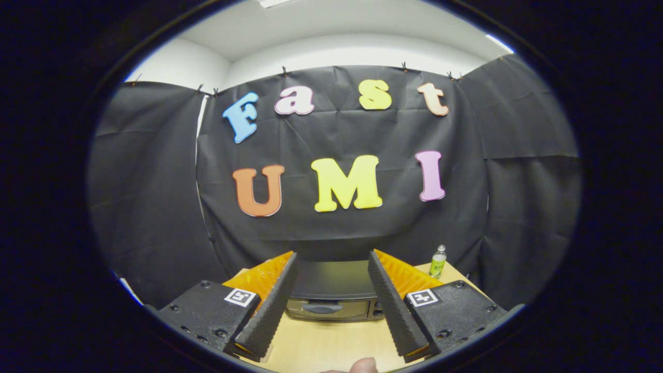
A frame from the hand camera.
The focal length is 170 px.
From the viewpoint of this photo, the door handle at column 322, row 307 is 339 mm away.
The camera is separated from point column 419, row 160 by 825 mm.
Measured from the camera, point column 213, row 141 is 805 mm away.
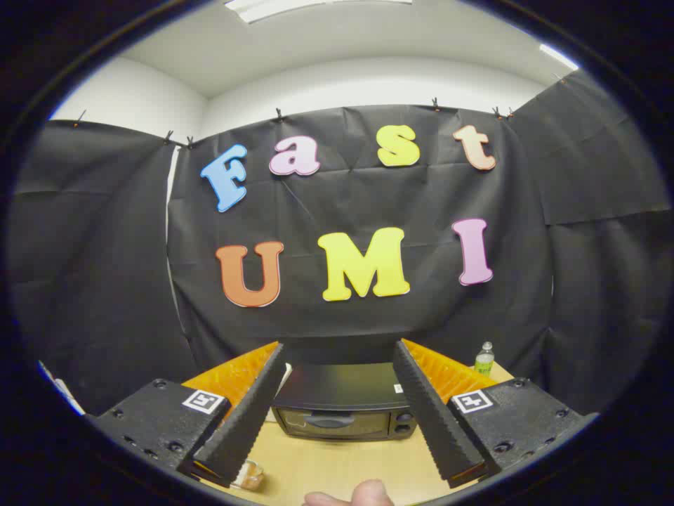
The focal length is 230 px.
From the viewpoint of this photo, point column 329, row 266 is 904 mm away.
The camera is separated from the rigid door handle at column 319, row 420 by 369 mm.
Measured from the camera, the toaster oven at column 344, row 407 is 382 mm away.
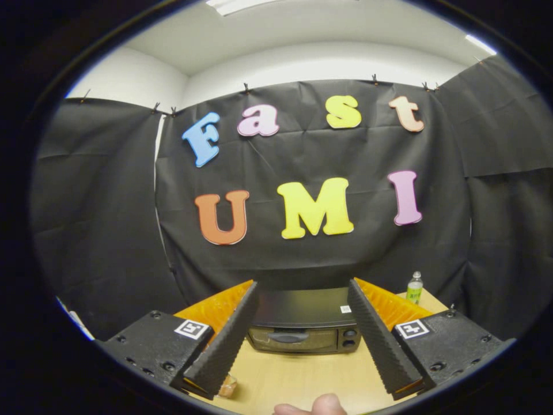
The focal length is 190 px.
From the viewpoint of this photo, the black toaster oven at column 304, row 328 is 386 mm away.
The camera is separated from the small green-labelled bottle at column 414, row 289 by 483 mm.
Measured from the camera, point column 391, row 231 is 778 mm away.
